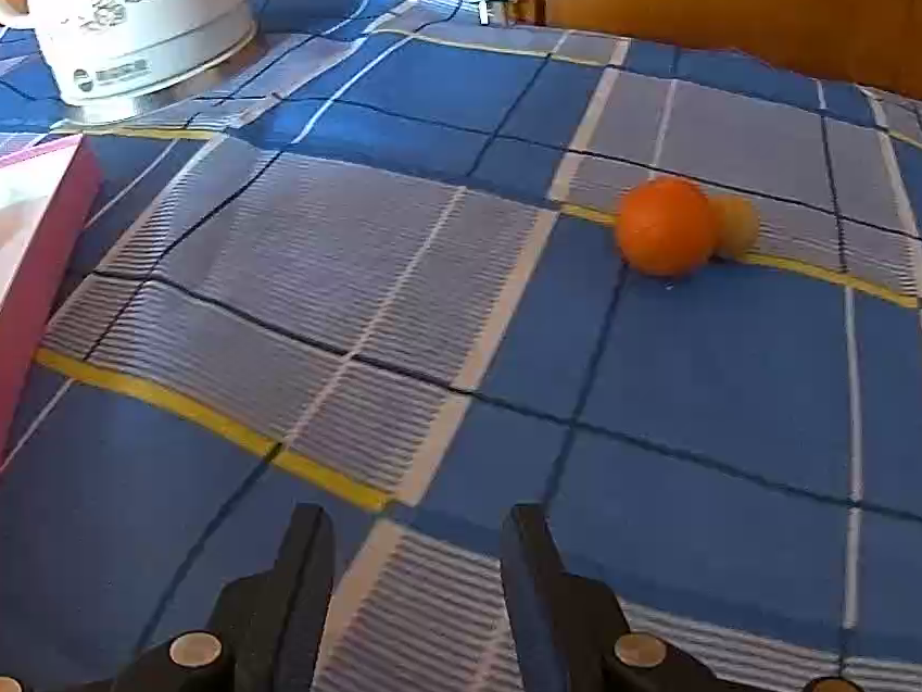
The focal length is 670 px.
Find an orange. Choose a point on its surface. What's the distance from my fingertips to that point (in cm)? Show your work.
Where the fingertips would meet: at (422, 527), depth ≈ 12.9 cm
Orange: at (668, 226), depth ≈ 22.5 cm
Ahead = object depth - fingertip depth = 22.5 - 12.9 = 9.6 cm
Right of the fingertips ≈ 8.9 cm
Down from the fingertips ≈ -7.9 cm
Distance = √(ahead² + right² + down²) = √(9.6² + 8.9² + (-7.9)²) = 15.3 cm
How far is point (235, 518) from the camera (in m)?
0.179
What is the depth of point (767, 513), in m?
0.173
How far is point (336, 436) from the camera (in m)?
0.202
